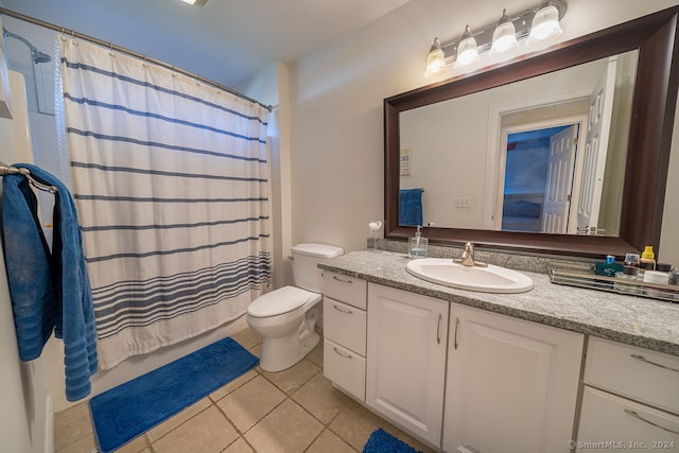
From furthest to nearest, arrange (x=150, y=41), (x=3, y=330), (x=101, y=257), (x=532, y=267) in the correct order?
(x=150, y=41), (x=101, y=257), (x=532, y=267), (x=3, y=330)

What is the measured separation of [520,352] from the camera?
2.56 feet

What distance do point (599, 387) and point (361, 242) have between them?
1281 mm

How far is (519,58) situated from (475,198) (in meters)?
0.66

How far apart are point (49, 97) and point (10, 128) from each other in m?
0.97

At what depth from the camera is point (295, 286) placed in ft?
6.47

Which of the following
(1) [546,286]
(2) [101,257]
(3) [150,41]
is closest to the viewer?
(1) [546,286]

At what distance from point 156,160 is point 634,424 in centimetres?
236

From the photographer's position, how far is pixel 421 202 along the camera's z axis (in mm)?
1466

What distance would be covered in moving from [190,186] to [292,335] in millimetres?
1281

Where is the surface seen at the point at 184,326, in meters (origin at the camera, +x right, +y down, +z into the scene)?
(-1.12, 0.72, 1.70)

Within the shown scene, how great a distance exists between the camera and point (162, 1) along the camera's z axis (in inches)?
53.9

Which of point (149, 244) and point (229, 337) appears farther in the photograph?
point (229, 337)

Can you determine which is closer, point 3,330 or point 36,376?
point 3,330

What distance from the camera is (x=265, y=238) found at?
220cm

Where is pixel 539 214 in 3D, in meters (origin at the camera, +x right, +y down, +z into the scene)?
(0.95, -0.06, 1.11)

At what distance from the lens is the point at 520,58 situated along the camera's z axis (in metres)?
1.08

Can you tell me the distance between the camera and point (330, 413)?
1.29m

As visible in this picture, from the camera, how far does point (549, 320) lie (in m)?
0.71

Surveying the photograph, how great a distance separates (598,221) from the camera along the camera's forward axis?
994 mm

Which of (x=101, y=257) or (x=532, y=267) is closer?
(x=532, y=267)

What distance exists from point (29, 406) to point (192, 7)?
205 cm

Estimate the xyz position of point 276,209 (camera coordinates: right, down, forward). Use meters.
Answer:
(-0.60, -0.16, 2.23)
